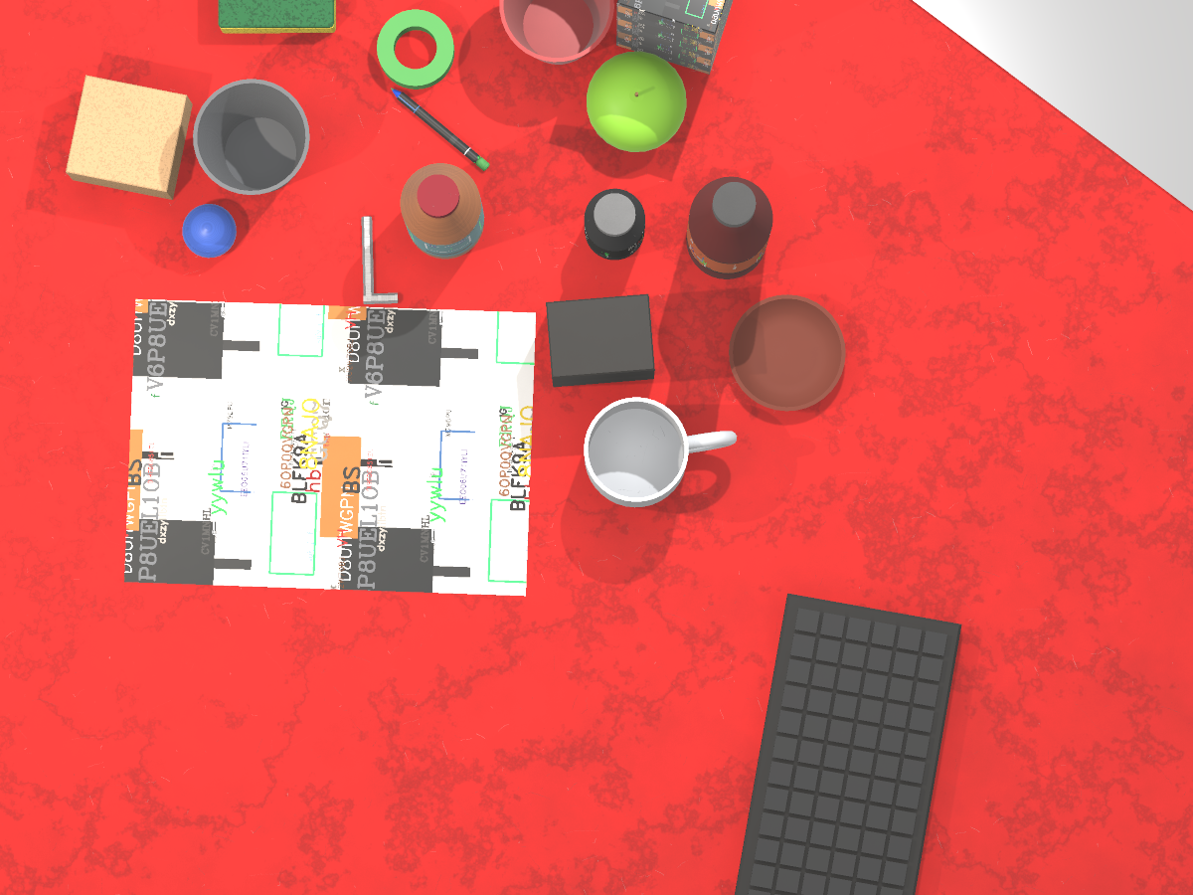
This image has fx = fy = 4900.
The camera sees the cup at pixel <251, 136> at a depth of 3.64 m.
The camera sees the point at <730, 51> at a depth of 3.64 m.
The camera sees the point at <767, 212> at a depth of 3.49 m.
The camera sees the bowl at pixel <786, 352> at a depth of 3.63 m.
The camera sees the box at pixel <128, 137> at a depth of 3.59 m.
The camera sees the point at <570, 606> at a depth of 3.62 m.
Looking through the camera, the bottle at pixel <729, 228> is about 3.43 m away.
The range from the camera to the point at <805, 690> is 3.60 m.
